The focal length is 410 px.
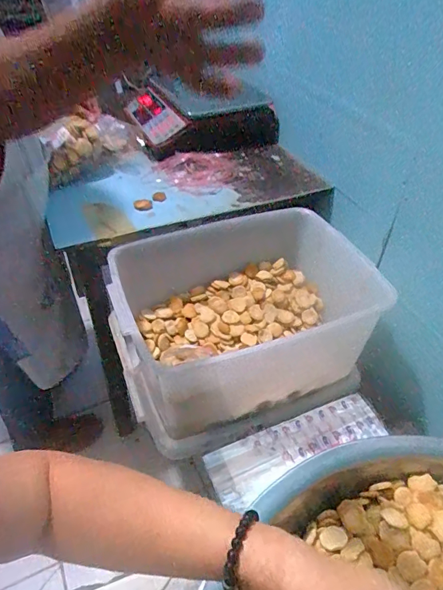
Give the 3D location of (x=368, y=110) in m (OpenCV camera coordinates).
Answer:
(0.307, -0.384, 0.863)

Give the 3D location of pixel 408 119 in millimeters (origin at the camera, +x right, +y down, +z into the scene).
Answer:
(379, -357, 840)

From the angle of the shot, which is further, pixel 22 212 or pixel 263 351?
pixel 22 212

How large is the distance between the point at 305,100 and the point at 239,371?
0.645 metres

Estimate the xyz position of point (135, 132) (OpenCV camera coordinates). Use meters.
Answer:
(-0.194, -0.368, 0.938)

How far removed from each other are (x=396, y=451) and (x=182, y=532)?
15.81 inches

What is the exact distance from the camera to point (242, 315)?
2.948 feet

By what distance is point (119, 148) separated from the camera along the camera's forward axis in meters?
0.997

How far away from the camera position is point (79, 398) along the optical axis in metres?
1.065

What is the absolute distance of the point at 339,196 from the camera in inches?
36.31

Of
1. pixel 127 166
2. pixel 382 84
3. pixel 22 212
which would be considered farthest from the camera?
pixel 127 166

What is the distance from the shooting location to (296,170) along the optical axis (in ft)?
3.349

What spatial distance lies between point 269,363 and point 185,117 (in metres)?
0.603

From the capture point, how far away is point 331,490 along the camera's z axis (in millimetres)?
584

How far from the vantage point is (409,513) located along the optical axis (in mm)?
560

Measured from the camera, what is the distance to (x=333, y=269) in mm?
899

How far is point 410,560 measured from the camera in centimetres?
52.9

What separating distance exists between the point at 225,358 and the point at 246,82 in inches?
25.09

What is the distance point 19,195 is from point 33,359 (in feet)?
1.440

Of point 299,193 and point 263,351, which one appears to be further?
point 299,193

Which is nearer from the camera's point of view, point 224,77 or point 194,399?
point 194,399

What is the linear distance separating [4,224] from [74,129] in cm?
27.1

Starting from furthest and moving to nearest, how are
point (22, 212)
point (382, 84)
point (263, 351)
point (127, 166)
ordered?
point (127, 166)
point (382, 84)
point (22, 212)
point (263, 351)
